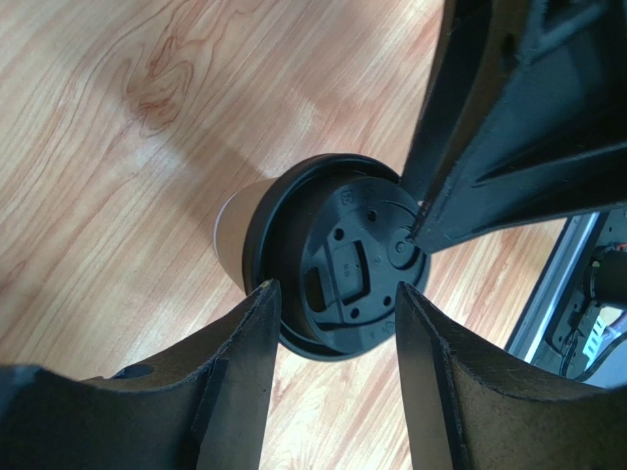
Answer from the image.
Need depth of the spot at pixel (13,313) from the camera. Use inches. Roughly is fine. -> Approx. 8 inches.
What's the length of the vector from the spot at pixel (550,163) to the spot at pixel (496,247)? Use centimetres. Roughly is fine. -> Approx. 27 centimetres.
